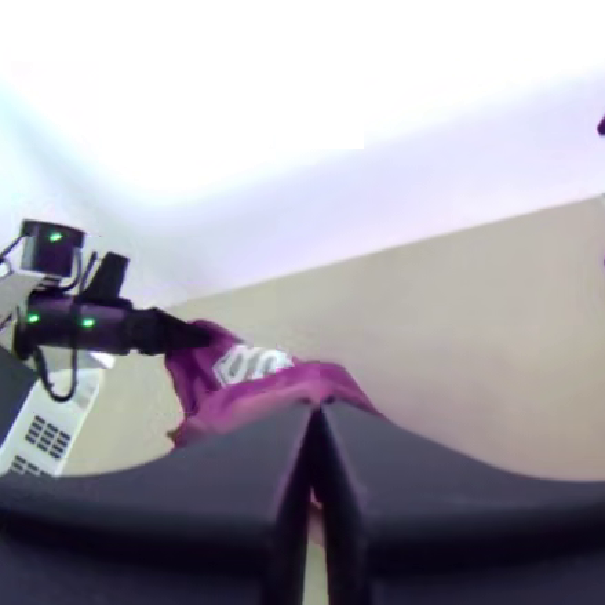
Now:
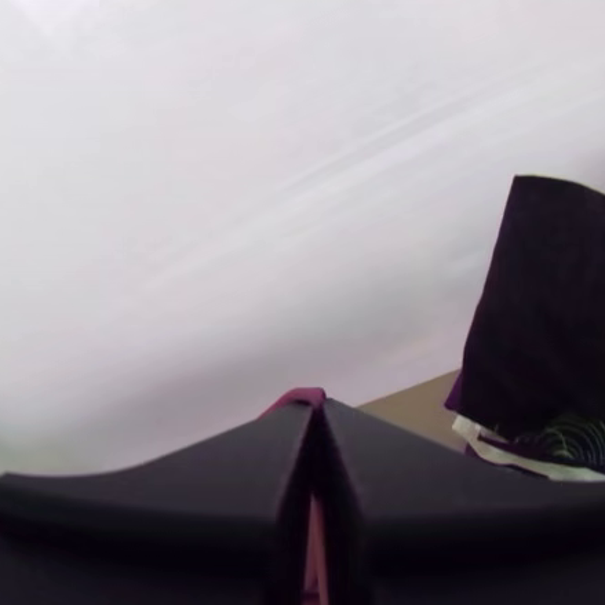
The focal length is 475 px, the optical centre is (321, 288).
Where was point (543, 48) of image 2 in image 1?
out of view
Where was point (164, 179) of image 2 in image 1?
out of view
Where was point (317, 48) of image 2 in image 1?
out of view
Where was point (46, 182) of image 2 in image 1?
out of view
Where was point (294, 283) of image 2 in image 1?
[465, 69]
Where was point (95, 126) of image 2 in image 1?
out of view
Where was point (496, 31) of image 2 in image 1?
out of view
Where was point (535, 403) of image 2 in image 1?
out of view
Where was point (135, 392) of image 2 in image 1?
[287, 179]
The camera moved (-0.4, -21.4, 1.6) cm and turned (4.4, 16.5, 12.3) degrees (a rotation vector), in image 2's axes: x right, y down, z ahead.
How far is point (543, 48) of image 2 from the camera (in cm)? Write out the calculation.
Same point in image 1: out of view, so can't triangulate
Depth by eye ≈ 33.3 cm
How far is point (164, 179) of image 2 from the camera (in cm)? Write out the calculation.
Same point in image 1: out of view, so can't triangulate
Depth by eye ≈ 38.9 cm
